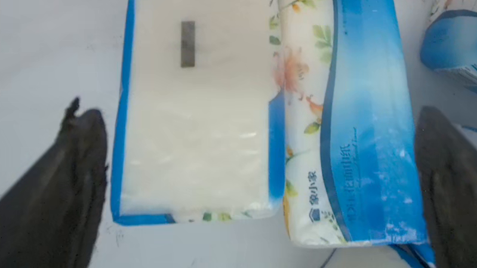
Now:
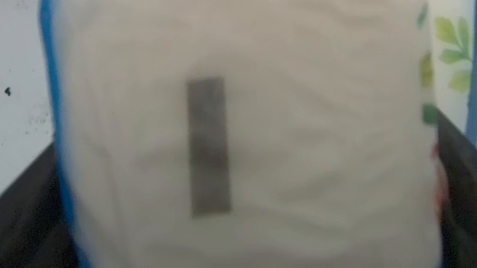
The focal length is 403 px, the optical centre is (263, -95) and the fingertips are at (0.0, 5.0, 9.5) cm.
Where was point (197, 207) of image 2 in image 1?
[182, 64]
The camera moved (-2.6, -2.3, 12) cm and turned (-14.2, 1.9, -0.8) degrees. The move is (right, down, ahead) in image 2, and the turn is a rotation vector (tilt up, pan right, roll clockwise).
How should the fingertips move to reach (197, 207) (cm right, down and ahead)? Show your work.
Same point in image 1: (182, 64)
Lens distortion: small
Corrected for the turn = (182, 64) rotated by (14.2, -1.9, 0.8) degrees = (172, -44)
Shift in y = -44 - 207 = -251 px
Pixels from centre = -44 - (-95) = 51 px
Depth = (focal length * move down - pixels from centre * move ahead) / shift = (403 * (-2.3) - 51 * 12) / (-251) = (-926.9 - 612) / (-251) = -1538.9 / (-251) = 6.1 cm
Right of the camera ~ -1.0 cm
Down from the camera ~ 4.3 cm
From the fingertips = (right, down, depth) - fingertips = (-1.0, 4.3, 6.1) - (0.0, 5.0, 9.5) = (-1.0, -0.7, -3.4) cm
Between the fingers? no
